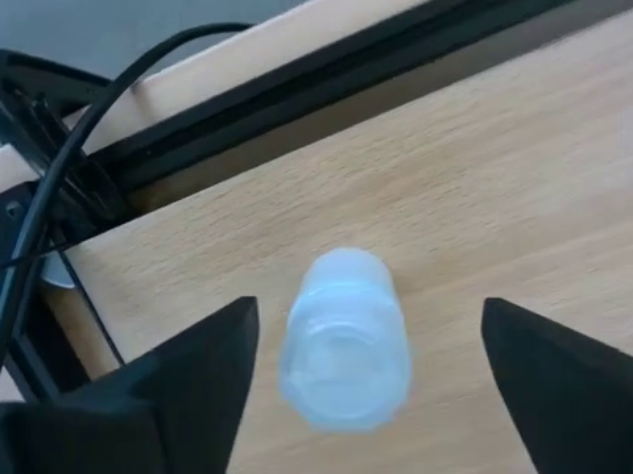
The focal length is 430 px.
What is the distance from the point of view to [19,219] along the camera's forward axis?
0.184m

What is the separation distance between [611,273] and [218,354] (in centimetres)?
14.0

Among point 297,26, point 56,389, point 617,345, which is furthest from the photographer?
point 56,389

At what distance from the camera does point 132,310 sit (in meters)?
0.165

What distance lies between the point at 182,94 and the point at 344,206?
3.57 inches

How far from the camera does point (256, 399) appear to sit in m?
0.169

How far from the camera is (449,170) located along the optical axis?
0.143m

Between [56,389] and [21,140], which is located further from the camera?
[56,389]

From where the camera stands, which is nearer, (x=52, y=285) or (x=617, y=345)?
(x=617, y=345)

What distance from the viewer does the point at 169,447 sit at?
6.2 cm

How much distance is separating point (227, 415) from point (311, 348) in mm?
22

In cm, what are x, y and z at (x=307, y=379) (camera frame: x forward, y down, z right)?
(9.6, 3.2, -0.2)

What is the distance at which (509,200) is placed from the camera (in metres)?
0.144

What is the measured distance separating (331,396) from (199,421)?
0.035 metres

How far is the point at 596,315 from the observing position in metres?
0.150

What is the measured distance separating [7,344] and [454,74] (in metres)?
0.185

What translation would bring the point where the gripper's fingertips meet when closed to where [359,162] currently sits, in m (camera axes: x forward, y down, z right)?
(0.037, -0.045, 0.000)

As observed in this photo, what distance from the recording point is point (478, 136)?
140 mm

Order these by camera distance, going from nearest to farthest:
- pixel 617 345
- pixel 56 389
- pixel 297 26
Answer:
1. pixel 617 345
2. pixel 297 26
3. pixel 56 389

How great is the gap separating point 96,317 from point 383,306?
120 mm

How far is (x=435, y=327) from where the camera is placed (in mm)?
156

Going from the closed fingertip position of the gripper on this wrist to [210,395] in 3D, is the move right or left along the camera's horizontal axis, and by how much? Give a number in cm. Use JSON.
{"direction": "left", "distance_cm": 3.3}

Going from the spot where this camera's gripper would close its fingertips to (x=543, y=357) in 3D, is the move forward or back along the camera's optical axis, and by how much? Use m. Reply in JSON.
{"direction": "back", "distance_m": 0.031}

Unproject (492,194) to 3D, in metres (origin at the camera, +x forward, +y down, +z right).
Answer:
(0.144, -0.015, 0.060)

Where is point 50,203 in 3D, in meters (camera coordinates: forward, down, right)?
(0.159, -0.012, -0.097)

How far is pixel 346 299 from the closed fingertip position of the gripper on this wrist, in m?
0.012
